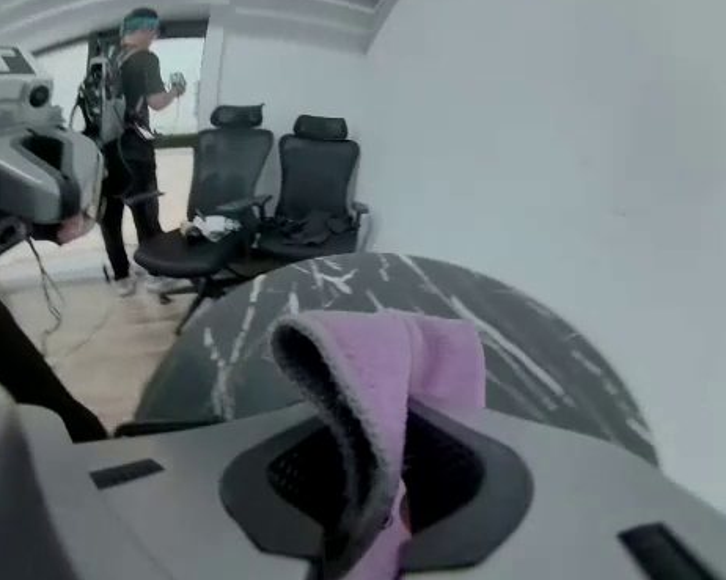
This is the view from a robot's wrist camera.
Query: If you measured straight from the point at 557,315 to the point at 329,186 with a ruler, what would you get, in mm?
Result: 1306 millimeters
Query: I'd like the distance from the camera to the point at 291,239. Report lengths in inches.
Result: 45 inches
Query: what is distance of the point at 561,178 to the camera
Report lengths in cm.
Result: 44 centimeters
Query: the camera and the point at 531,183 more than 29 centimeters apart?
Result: yep
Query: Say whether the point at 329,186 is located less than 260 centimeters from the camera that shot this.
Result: yep
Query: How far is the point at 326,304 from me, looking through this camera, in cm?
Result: 40 centimeters
